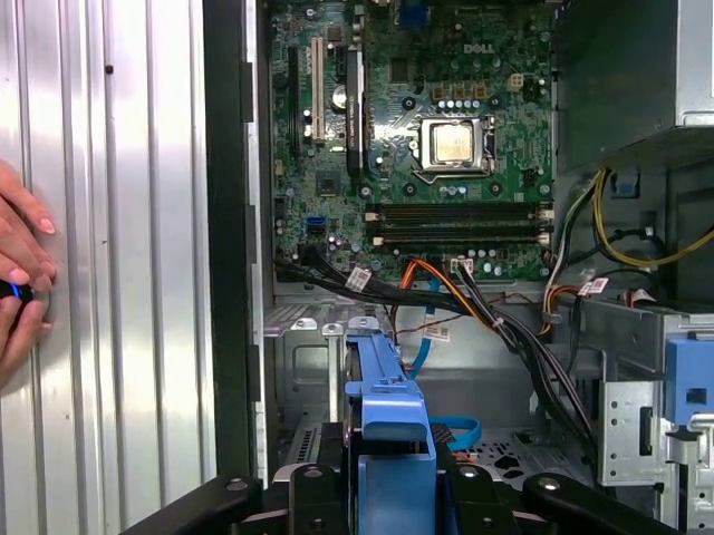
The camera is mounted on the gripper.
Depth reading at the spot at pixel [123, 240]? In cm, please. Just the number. 41.6
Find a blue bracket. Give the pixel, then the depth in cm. [393, 436], 12.0 cm
